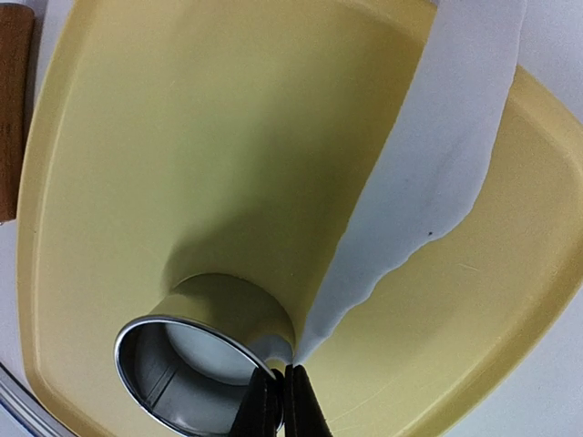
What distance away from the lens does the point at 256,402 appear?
72mm

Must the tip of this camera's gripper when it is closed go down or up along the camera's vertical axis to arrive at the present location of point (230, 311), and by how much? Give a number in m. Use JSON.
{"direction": "up", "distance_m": 0.022}

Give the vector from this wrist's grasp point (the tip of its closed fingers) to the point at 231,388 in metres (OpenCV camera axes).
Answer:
(-0.024, 0.018, 0.020)

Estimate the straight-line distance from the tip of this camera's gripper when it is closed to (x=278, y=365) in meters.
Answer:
0.009

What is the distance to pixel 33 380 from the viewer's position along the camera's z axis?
0.533ft

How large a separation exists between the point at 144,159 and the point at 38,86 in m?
0.08

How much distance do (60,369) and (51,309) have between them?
0.178 ft

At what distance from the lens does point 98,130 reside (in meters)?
0.11

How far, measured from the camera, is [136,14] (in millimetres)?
92

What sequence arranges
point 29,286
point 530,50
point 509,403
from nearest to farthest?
point 530,50 → point 509,403 → point 29,286

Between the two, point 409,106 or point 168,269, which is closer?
point 409,106

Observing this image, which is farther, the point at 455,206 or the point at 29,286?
the point at 29,286

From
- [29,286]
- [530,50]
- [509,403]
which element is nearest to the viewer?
[530,50]

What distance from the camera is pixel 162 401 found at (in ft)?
0.33

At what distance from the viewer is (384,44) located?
83 mm

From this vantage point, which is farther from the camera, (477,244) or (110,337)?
(110,337)

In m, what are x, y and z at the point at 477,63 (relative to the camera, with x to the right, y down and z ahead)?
(0.063, -0.051, 0.080)

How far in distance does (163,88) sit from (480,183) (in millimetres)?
112

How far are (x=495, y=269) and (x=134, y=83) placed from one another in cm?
14.8

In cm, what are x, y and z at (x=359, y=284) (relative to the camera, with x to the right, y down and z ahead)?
(2.5, 2.2, 10.2)

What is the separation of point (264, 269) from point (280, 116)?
5.2cm

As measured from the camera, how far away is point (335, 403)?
0.12 meters

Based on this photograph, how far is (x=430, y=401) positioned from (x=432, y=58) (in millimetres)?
136

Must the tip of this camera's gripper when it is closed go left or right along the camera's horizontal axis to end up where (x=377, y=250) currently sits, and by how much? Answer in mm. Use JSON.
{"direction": "right", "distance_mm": 28}

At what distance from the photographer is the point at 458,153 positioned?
86 mm

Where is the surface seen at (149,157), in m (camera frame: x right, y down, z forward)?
(-0.049, -0.022, 0.106)

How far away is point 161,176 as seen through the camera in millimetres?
107
